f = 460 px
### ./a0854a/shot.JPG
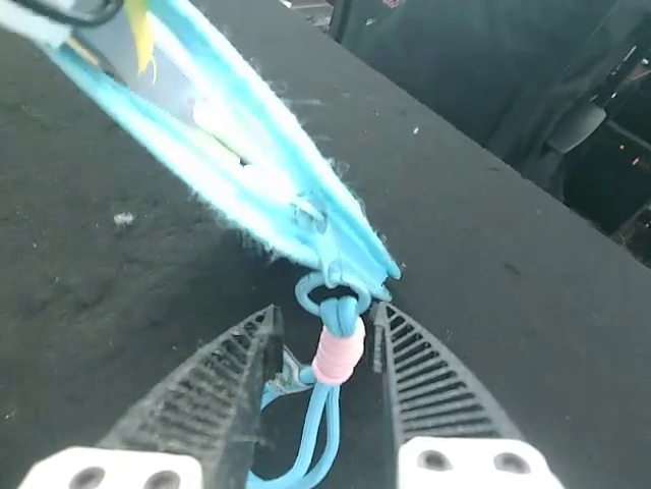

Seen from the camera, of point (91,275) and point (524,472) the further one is point (91,275).
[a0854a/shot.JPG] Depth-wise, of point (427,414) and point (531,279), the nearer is point (427,414).
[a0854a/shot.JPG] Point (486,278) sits 12.8 inches from the camera.
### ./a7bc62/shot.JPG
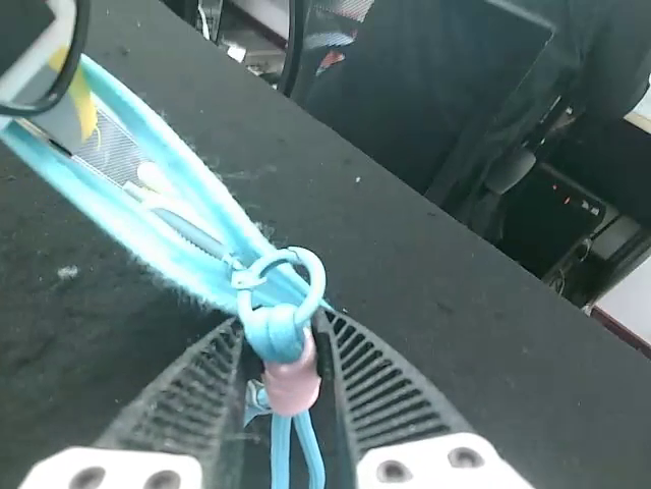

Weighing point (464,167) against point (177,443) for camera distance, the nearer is point (177,443).
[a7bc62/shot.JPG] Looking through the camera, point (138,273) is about 11.9 inches away.
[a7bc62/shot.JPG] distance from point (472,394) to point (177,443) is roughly 10.8 inches
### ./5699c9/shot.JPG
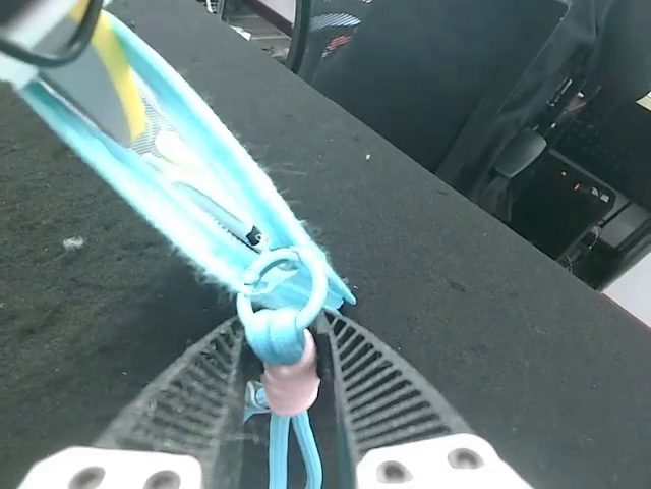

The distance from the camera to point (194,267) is 11.5 inches.
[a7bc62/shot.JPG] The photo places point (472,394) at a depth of 12.4 inches.
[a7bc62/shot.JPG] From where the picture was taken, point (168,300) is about 11.6 inches away.
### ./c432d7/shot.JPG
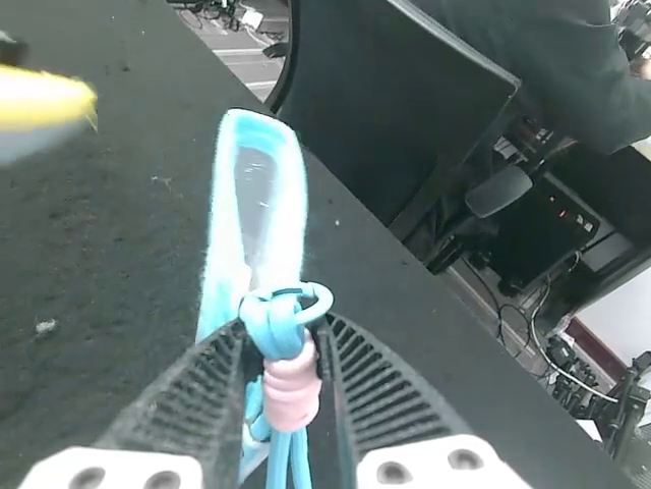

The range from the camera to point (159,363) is 13.0 inches.
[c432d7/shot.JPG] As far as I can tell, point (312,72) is 27.8 inches from the camera.
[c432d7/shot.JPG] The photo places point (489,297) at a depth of 68.6 inches.
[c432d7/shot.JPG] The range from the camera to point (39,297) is 12.8 inches.
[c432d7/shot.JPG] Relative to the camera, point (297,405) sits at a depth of 5.0 inches.
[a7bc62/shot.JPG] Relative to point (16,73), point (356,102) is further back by 23.5 inches.
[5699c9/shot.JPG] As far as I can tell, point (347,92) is 28.8 inches from the camera.
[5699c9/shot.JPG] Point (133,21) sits 19.1 inches from the camera.
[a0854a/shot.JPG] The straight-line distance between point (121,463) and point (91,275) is 7.8 inches.
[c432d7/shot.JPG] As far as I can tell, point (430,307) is 18.5 inches from the camera.
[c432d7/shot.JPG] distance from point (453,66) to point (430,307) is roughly 12.0 inches
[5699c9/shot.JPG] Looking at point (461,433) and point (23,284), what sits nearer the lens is point (461,433).
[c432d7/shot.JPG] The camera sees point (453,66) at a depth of 22.5 inches.
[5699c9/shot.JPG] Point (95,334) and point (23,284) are 1.9 inches apart.
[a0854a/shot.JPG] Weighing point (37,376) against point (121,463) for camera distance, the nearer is point (121,463).
